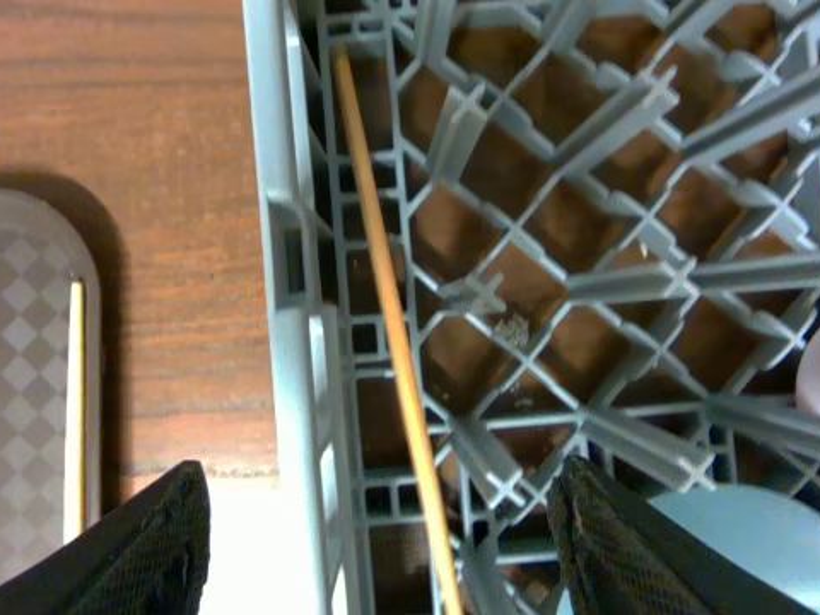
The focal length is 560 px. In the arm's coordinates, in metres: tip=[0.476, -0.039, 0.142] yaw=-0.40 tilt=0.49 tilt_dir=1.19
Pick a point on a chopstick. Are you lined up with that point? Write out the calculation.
Chopstick: pixel (414, 419)
Where the gripper would land: (378, 408)
Gap right in the image ≈ 0.013 m
Gap up in the image ≈ 0.003 m
Image right, in the arm's axes = (cos(yaw), sin(yaw)) = (cos(-0.40), sin(-0.40)) = (0.921, -0.389)
Image up, in the arm's axes = (-sin(yaw), cos(yaw)) = (0.389, 0.921)
Move = gap right × image right + gap up × image up = 0.013 × (0.921, -0.389) + 0.003 × (0.389, 0.921) = (0.013, -0.002) m
Target = tip + move = (0.476, -0.039) + (0.013, -0.002) = (0.489, -0.041) m
Length of the move = √(0.013² + (-0.002)²) = 0.013 m
Lined up (within 0.02 m)? 0.013 < 0.02, so yes
